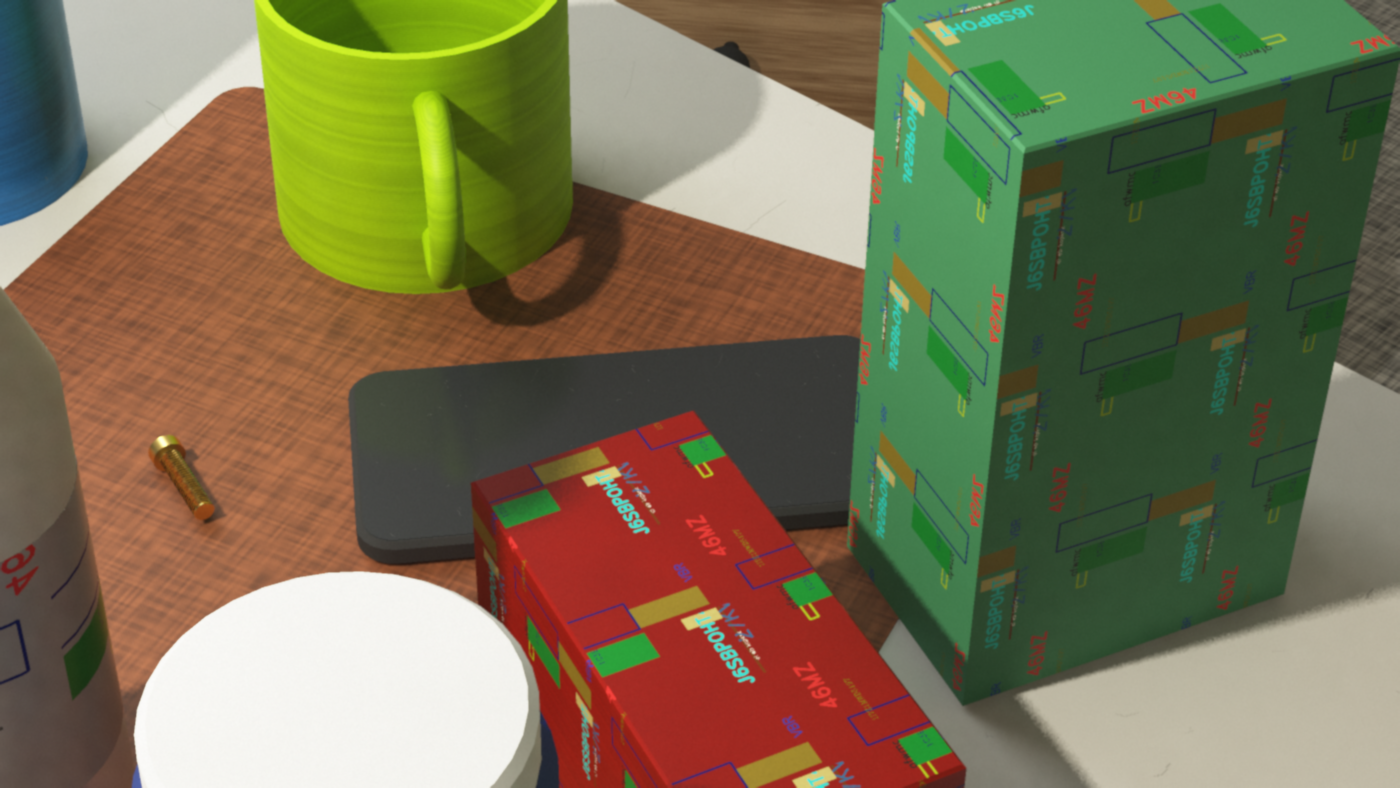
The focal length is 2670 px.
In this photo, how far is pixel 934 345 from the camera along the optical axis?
24.68 inches

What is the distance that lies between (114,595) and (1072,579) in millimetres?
248

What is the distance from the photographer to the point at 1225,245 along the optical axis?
605 millimetres

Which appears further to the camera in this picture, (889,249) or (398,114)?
(398,114)

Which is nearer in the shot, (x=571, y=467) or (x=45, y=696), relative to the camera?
(x=45, y=696)

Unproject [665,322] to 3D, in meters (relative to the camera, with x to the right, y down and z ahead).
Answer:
(-0.010, -0.021, 0.785)

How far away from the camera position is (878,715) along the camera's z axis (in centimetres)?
57.5

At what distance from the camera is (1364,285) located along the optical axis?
1.99 meters

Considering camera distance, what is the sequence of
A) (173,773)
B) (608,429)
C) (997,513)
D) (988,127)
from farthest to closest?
(608,429) → (997,513) → (988,127) → (173,773)

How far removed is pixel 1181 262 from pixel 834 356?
6.88 inches

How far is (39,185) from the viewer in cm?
81.8

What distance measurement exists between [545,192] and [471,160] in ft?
0.12

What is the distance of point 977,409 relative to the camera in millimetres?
615

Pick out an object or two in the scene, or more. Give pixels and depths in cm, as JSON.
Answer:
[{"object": "bolt", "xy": [180, 474], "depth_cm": 72.3}, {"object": "box", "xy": [1101, 313], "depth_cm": 60.1}]

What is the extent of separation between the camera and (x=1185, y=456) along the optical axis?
647mm

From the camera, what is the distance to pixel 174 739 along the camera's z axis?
465mm

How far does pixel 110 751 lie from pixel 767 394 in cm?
22.5

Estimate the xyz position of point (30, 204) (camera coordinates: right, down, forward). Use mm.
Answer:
(-205, -58, 819)
